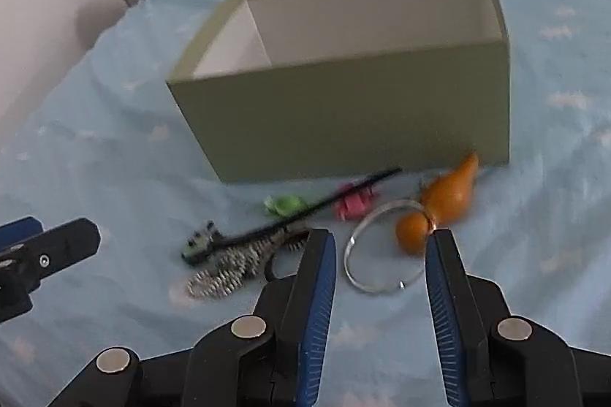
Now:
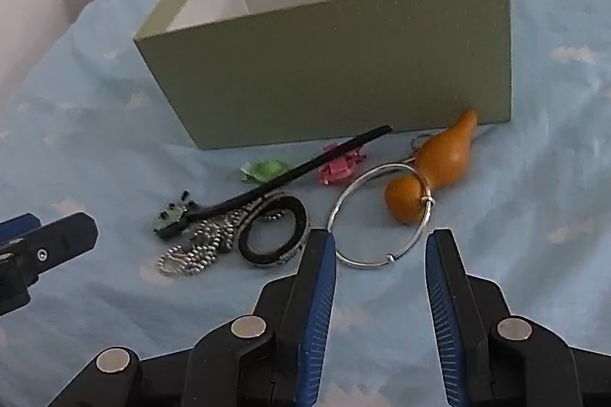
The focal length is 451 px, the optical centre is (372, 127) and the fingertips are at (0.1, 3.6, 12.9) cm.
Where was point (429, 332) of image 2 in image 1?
[431, 336]
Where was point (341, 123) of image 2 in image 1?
[355, 163]
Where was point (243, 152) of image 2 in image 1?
[264, 187]
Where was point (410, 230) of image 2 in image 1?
[418, 260]
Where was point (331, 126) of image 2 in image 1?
[346, 165]
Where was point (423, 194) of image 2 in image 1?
[430, 228]
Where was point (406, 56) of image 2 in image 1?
[416, 106]
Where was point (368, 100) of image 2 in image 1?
[380, 143]
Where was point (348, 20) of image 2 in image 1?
[365, 75]
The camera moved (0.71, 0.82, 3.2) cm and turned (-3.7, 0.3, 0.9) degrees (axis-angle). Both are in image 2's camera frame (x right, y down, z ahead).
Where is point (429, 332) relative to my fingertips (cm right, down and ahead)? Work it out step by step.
Same point in image 1: (431, 336)
Lens distortion: too large to triangulate
Estimated depth ≈ 19.3 cm
Right of the camera ≈ 2.6 cm
Down from the camera ≈ 9.5 cm
Offset = (right, down, depth) − fingertips = (2.6, 9.5, 19.3) − (0.1, 3.6, 12.9) = (2.5, 5.9, 6.4) cm
Between the fingers? no
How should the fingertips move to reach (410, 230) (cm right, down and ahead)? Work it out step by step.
Same point in image 1: (418, 260)
Lens distortion: small
Corrected for the turn = (418, 260) rotated by (3.7, -0.3, -0.9) degrees = (417, 228)
Disparity in x = 417 − 410 = 7 px, too small to triangulate
Estimated depth ≈ 24.1 cm
Right of the camera ≈ 2.0 cm
Down from the camera ≈ 5.7 cm
Offset = (right, down, depth) − fingertips = (2.0, 5.7, 24.1) − (0.1, 3.6, 12.9) = (1.9, 2.1, 11.2) cm
Between the fingers? no
